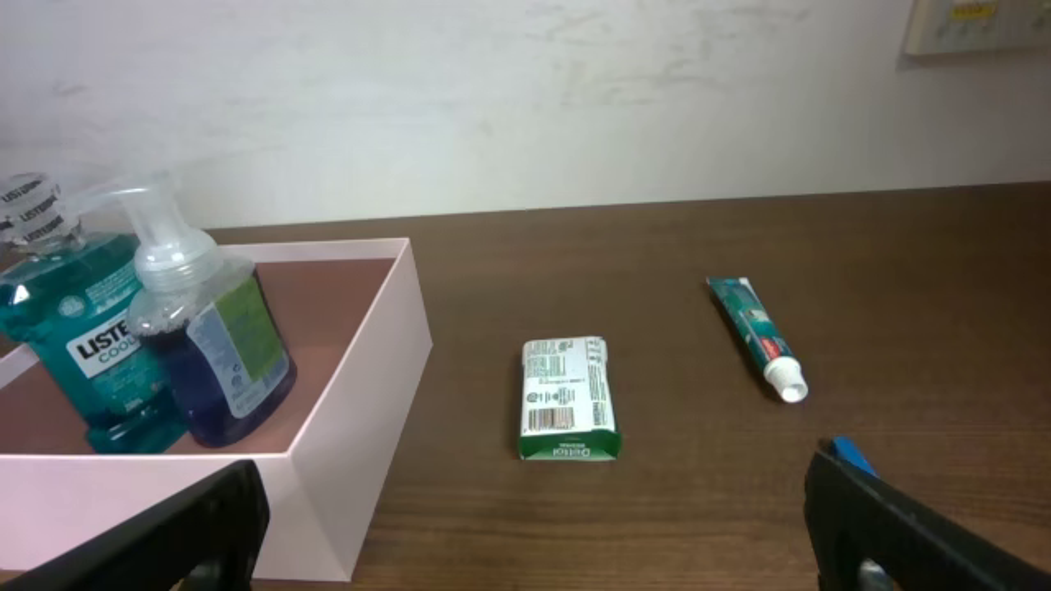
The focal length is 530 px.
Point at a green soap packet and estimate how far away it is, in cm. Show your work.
Pixel: (567, 432)
Edge pixels: (523, 398), (610, 398)
Span in pixels = 610 − 523 = 87 px
Real span ≈ 5.1 cm
Distance from the camera = focal length × real span ÷ span in pixels = 530 × 5.1 ÷ 87 = 31.1 cm
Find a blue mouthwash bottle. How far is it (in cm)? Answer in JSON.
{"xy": [68, 289], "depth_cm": 28.5}
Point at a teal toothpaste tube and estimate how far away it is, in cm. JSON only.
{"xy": [731, 288], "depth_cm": 42.0}
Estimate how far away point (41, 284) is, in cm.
27.9
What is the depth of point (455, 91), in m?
0.559
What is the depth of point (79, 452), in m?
0.327
